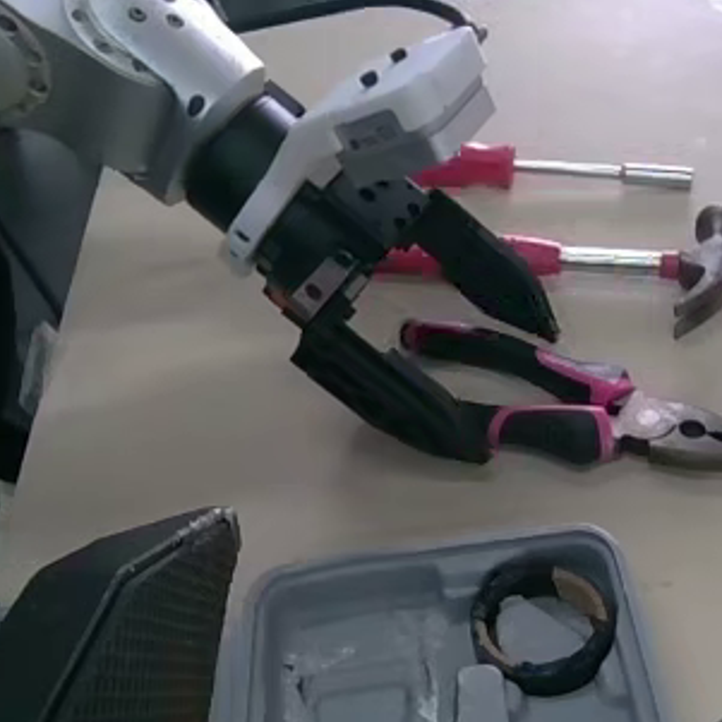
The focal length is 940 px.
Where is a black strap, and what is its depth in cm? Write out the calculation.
Location: (533, 574)
Endpoints: (481, 588), (603, 661)
Size in the image = sqrt((603 - 481)^2 + (661 - 588)^2) = 142 px
Real size ≈ 4.4 cm
Depth = focal length * real size / size in the image = 940 * 4.4 / 142 = 29.1 cm
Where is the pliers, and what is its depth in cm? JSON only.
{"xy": [608, 418], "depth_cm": 34.6}
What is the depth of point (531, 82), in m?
0.552
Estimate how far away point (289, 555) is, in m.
0.334
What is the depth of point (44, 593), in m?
0.072
